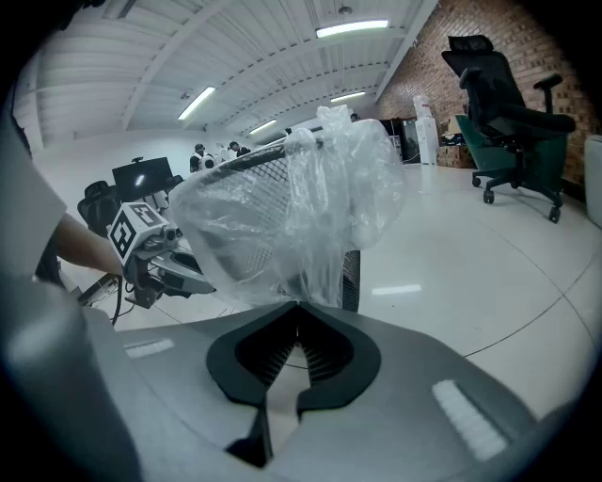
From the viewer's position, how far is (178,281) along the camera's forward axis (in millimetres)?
154

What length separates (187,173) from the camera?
3015 mm

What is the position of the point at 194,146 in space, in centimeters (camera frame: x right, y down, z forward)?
(-307.0, -260.6, 314.3)

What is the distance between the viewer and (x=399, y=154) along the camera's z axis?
2.966 metres

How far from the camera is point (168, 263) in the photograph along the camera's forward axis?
0.161m

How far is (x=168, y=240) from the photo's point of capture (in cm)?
18.7

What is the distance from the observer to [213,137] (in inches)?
144.87

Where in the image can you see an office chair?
(504, 103)

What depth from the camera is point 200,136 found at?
10.887 feet

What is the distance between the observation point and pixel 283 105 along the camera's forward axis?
3.891 m
